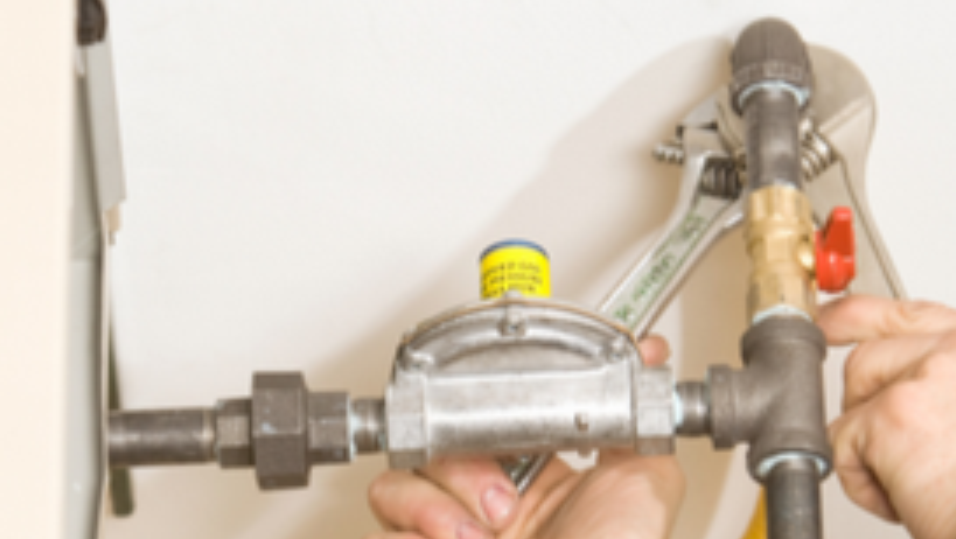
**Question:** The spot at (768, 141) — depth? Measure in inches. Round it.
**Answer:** 42

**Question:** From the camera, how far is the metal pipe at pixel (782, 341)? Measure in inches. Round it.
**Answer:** 40

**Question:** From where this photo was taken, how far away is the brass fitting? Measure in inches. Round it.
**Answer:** 41

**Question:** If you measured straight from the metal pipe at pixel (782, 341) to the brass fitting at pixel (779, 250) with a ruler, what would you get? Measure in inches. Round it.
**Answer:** 2

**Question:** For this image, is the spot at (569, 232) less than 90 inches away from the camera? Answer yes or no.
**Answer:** Yes.

